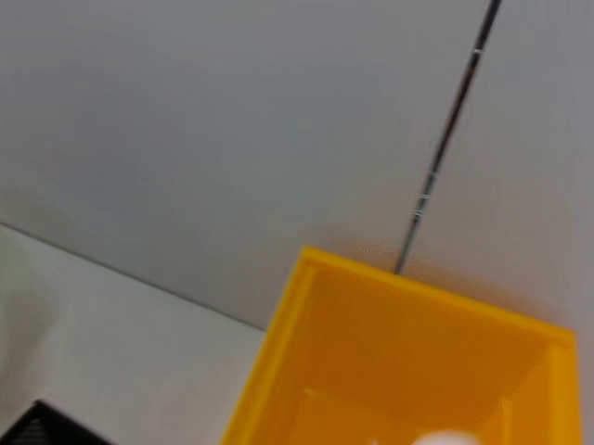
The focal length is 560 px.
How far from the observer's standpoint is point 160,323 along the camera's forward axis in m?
0.390

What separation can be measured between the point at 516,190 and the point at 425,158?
4.3 centimetres

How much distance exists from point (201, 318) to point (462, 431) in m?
0.187

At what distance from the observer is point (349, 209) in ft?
0.969

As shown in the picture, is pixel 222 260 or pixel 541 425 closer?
pixel 541 425

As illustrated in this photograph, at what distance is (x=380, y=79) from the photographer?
0.793ft

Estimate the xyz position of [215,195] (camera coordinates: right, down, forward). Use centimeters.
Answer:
(-5.0, -1.7, 32.4)

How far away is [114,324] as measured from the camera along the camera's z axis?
38.4cm

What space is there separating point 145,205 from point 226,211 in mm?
60

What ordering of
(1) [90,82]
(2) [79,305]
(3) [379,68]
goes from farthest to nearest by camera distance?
(2) [79,305]
(1) [90,82]
(3) [379,68]

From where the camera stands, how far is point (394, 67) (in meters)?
0.236

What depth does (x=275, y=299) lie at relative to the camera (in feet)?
1.216

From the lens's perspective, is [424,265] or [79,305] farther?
[79,305]

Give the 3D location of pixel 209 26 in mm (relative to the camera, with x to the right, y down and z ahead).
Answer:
(-42, -89, 255)

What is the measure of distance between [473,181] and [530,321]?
84mm

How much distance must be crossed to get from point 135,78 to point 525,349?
0.245m

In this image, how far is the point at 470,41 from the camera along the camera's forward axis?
0.719 feet

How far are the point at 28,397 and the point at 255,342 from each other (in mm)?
142

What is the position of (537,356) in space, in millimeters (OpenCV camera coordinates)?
(122, 69, 295)

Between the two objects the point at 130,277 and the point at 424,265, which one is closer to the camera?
the point at 424,265

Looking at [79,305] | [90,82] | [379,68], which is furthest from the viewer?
[79,305]

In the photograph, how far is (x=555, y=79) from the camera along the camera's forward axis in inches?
8.60

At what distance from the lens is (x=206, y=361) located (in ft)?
1.223
